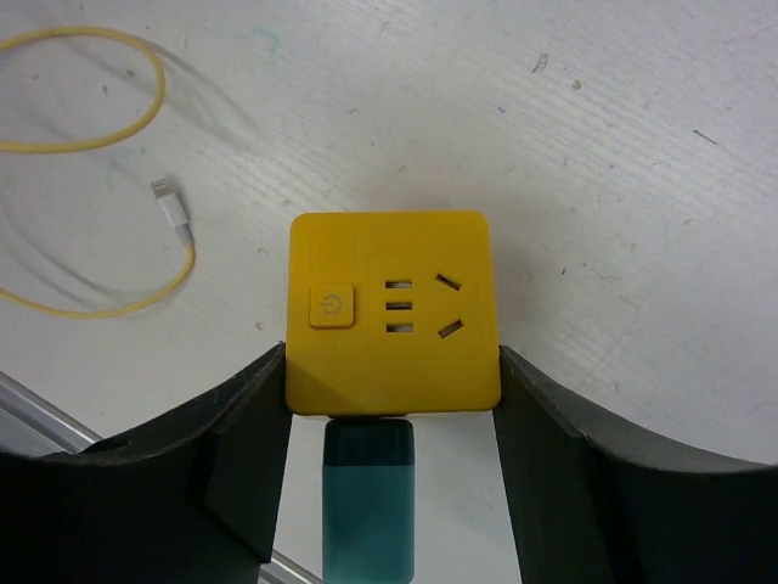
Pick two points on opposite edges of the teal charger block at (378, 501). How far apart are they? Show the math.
True size ≈ 2.6 cm
Edges: (322, 501), (413, 501)
Apparent size = 413 - 322 = 91 px
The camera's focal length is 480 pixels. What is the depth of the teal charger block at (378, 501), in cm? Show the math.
Distance = focal length * true size / apparent size = 480 * 2.6 / 91 = 13.7 cm
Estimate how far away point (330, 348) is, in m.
0.127
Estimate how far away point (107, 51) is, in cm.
20.3
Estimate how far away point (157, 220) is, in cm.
22.0
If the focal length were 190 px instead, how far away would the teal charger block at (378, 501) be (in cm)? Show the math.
Distance = focal length * true size / apparent size = 190 * 2.6 / 91 = 5.4 cm
